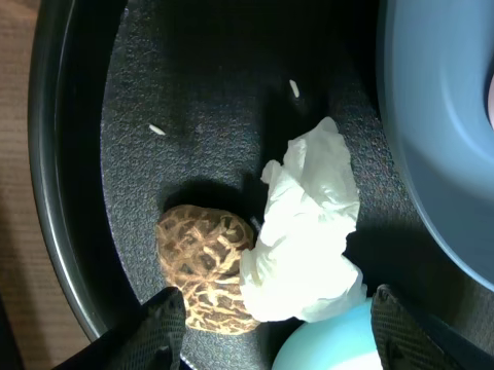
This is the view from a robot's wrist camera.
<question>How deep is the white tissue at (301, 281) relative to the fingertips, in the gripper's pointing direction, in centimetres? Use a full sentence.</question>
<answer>Along the gripper's pointing direction, the white tissue at (301, 281) lies ahead of the fingertips by 2.1 cm.</answer>
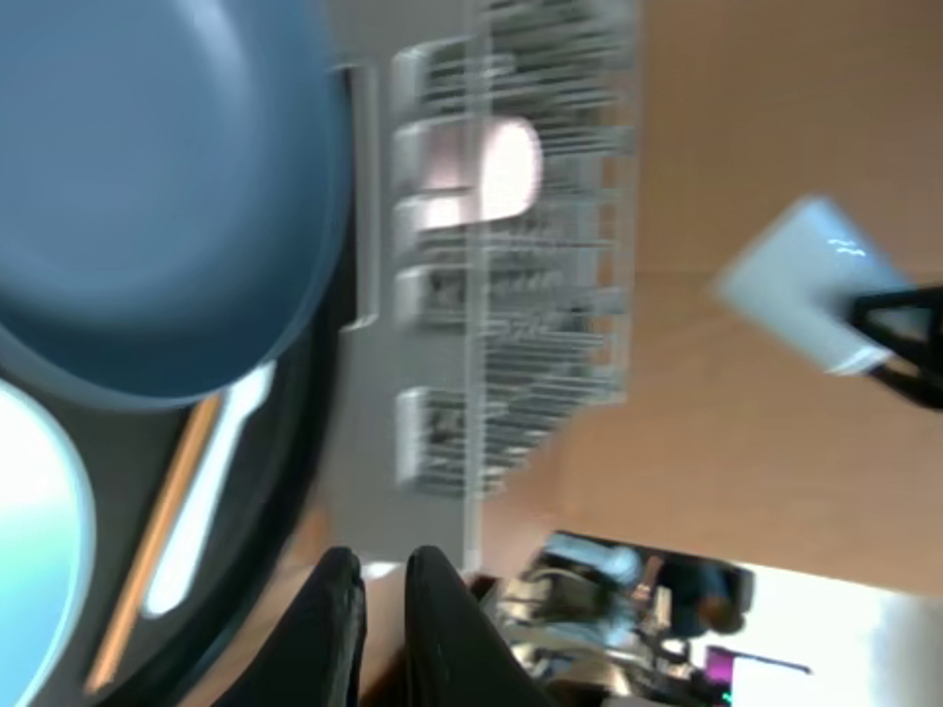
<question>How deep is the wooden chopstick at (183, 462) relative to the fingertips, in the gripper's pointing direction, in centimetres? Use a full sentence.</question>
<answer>Along the gripper's pointing direction, the wooden chopstick at (183, 462) lies ahead of the fingertips by 17.1 cm.</answer>
